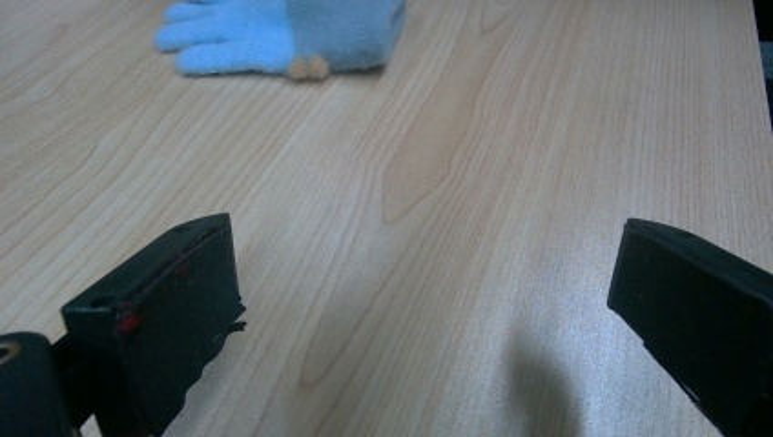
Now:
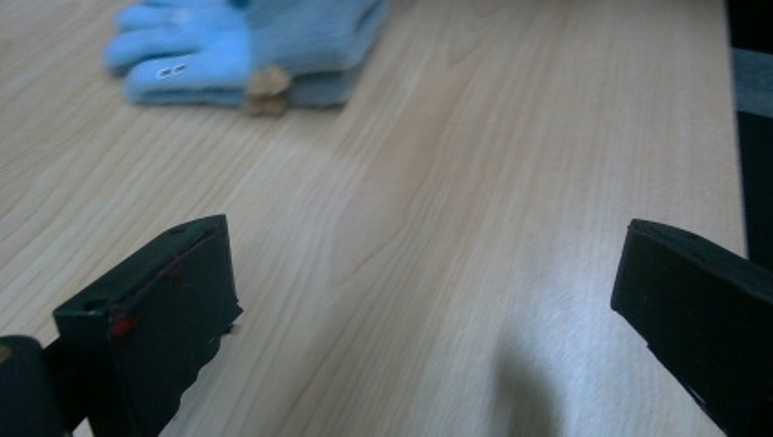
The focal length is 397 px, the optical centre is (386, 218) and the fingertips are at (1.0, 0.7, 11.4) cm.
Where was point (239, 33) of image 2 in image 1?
[281, 26]
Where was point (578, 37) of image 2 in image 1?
[605, 7]
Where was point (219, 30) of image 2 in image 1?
[262, 23]
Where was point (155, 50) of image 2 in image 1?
[201, 38]
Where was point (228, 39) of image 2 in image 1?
[271, 30]
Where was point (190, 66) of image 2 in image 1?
[234, 52]
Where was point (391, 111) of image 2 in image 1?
[429, 75]
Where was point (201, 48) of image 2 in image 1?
[244, 37]
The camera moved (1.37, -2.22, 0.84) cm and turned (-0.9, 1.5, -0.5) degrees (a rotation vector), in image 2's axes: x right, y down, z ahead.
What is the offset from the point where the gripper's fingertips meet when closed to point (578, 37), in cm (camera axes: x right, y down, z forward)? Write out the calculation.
Same point in image 1: (605, 7)
Lens distortion: small
With the camera's turn undone = (605, 7) rotated by (0.9, -1.5, 0.5) degrees = (595, 4)
Disparity in y = 4 - 37 = -33 px
Pixels from centre = 4 - 218 = -214 px
Depth = (focal length · move down - pixels from centre · move ahead) / disparity = (397 · (-2.22) - (-214) · 0.84) / (-33) = (-881.34 - (-179.76)) / (-33) = -701.58 / (-33) = 21.3 cm
Right of the camera ≈ 10.4 cm
Down from the camera ≈ -9.8 cm
Offset = (right, down, depth) - fingertips = (10.4, -9.8, 21.3) - (1.0, 0.7, 11.4) = (9.4, -10.5, 9.9) cm
Would closing now pinch that exact spot? no
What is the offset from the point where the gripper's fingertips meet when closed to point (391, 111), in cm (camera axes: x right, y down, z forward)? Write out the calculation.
Same point in image 1: (429, 75)
Lens distortion: small
With the camera's turn undone = (429, 75) rotated by (0.9, -1.5, 0.5) degrees = (420, 69)
Disparity in y = 69 - 111 = -42 px
Pixels from centre = 69 - 218 = -149 px
Depth = (focal length · move down - pixels from centre · move ahead) / disparity = (397 · (-2.22) - (-149) · 0.84) / (-42) = (-881.34 - (-125.16)) / (-42) = -756.18 / (-42) = 18.0 cm
Right of the camera = (x - centre x) · depth / focal length = (391 - 386) · 18.0 / 397 = 0.2 cm
Down from the camera = (y - centre y) · depth / focal length = (111 - 218) · 18.0 / 397 = -4.9 cm
Offset = (right, down, depth) - fingertips = (0.2, -4.9, 18.0) - (1.0, 0.7, 11.4) = (-0.8, -5.6, 6.6) cm
Would closing now pinch that exact spot? no
